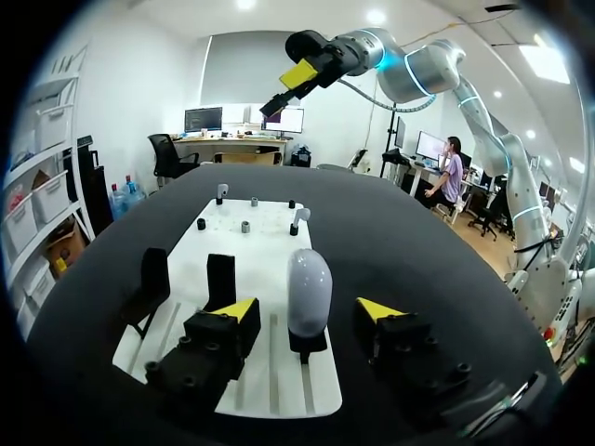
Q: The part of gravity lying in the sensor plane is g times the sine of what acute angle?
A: 62 degrees
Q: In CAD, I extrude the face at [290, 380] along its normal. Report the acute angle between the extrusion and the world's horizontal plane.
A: 89 degrees
